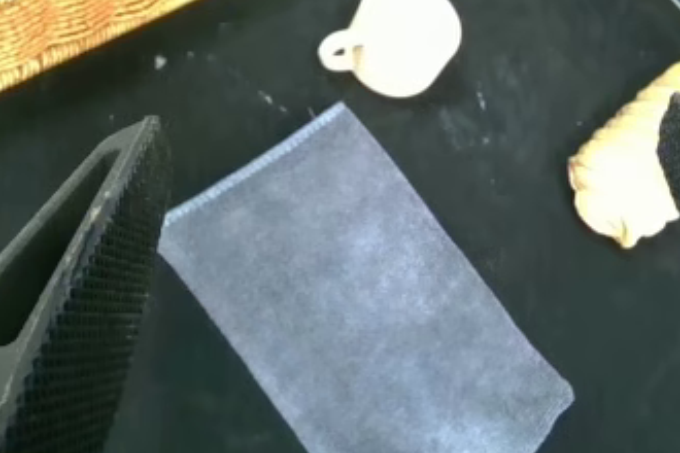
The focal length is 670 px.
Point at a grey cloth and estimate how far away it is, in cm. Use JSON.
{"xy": [417, 392], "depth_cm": 28.8}
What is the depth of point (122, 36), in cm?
32.8
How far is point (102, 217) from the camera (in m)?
0.09
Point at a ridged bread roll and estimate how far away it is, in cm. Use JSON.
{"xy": [617, 178], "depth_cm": 35.3}
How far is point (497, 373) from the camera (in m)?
0.30
